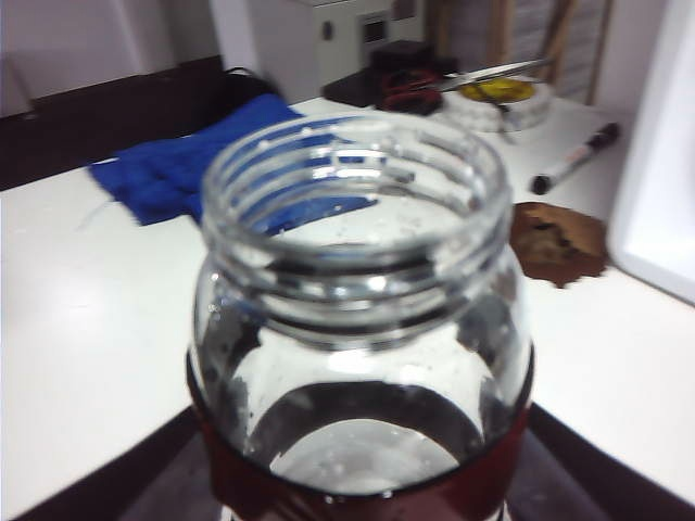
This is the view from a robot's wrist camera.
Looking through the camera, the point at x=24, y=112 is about 3.23 m away.
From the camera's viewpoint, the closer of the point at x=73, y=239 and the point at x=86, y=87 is the point at x=73, y=239.
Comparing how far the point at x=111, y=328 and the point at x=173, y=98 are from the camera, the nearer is the point at x=111, y=328.
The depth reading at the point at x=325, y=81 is 1.78 m.
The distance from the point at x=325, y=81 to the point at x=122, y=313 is 1.60 m.
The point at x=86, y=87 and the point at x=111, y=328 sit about 3.83 m from each other.
